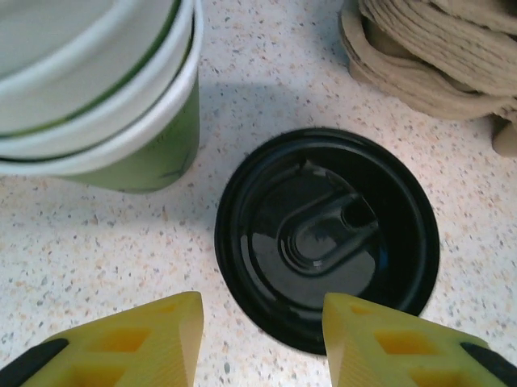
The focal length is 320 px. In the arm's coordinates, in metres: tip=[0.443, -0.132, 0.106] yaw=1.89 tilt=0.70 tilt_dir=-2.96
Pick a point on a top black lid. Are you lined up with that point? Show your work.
Top black lid: at (321, 214)
Spot straight below the gripper: (255, 298)
Error right in the picture: about 0.031 m
Error up in the picture: about 0.035 m
Picture right, in the arm's axes = (cos(yaw), sin(yaw)) = (cos(1.89), sin(1.89)) = (-0.314, 0.949)
Picture up, in the arm's axes = (-sin(yaw), cos(yaw)) = (-0.949, -0.314)
Move = error right * picture right + error up * picture up = 0.031 * (-0.314, 0.949) + 0.035 * (-0.949, -0.314) = (-0.043, 0.018) m
Goal = tip + move = (0.443, -0.132) + (-0.043, 0.018) = (0.400, -0.114) m
Distance to move = sqrt((-0.043)^2 + 0.018^2) = 0.047 m
Lined up (within 0.02 m)? 0.047 >= 0.02, so no
